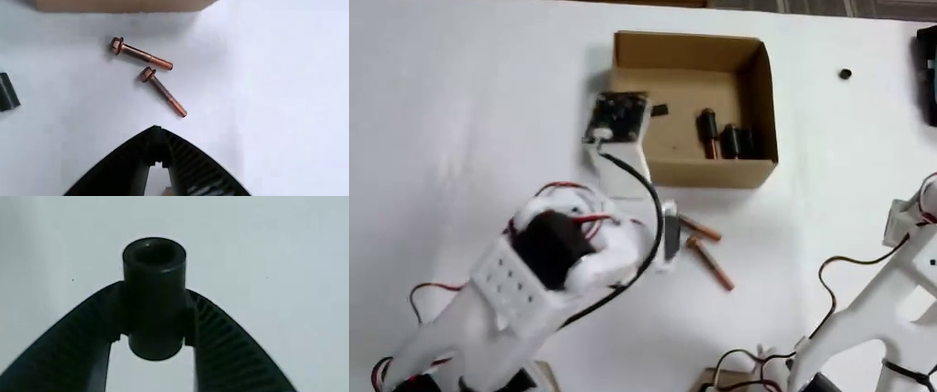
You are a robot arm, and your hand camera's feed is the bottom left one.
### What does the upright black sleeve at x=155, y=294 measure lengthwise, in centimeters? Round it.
approximately 4 cm

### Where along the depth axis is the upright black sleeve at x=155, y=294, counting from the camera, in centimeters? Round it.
approximately 12 cm

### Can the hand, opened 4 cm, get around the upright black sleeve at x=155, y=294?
yes

